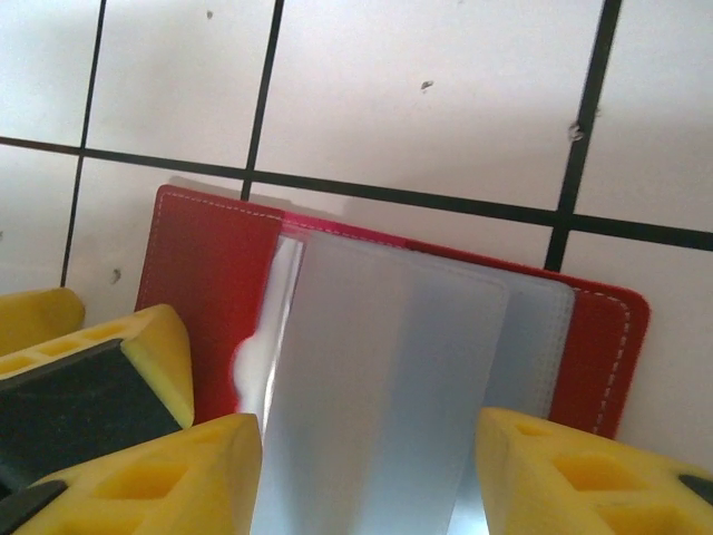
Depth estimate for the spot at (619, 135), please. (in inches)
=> 3.9 inches
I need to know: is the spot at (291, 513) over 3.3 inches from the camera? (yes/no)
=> Yes
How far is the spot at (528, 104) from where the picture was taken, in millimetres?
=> 109 millimetres
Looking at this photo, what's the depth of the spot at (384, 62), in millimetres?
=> 127 millimetres
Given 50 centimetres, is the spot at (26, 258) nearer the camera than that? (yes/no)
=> Yes
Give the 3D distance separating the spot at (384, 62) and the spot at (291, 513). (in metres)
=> 0.137 metres
